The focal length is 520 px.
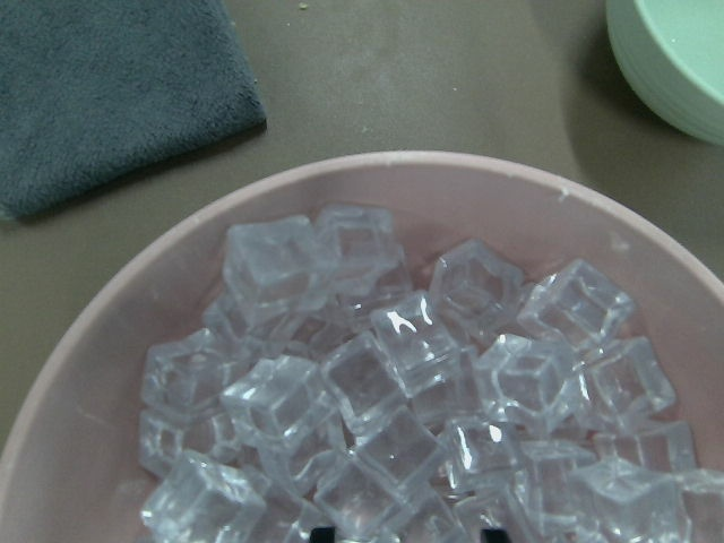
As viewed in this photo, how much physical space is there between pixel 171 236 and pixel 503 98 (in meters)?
0.178

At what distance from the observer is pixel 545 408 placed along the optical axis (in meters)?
0.165

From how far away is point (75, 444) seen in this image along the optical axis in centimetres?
13.4

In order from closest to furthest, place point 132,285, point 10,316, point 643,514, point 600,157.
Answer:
point 132,285 → point 643,514 → point 10,316 → point 600,157

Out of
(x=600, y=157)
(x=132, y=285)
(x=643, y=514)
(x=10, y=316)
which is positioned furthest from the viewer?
(x=600, y=157)

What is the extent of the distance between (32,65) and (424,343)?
0.694ft

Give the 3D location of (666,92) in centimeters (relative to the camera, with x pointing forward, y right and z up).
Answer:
(19.9, 11.6, 6.8)

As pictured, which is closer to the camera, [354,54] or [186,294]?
[186,294]

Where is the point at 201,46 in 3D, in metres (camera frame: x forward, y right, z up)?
(0.231, -0.071, 0.098)

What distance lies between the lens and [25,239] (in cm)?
22.7

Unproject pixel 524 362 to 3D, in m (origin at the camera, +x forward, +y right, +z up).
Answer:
(0.167, 0.051, -0.030)

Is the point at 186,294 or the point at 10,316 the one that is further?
the point at 10,316

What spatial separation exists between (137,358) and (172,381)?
0.013 m

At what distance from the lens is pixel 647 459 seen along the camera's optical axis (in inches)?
6.29

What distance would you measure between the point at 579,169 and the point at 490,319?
0.110 m

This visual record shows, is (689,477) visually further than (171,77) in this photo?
No

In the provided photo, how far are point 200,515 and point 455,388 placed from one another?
0.084m

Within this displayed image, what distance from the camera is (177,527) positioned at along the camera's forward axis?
0.145 metres

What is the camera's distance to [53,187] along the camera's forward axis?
220 millimetres

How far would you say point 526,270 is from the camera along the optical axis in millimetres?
170

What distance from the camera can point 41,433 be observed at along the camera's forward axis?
12.3 cm

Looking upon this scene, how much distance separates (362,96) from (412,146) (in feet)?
0.109

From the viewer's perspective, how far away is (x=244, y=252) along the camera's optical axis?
0.136 m
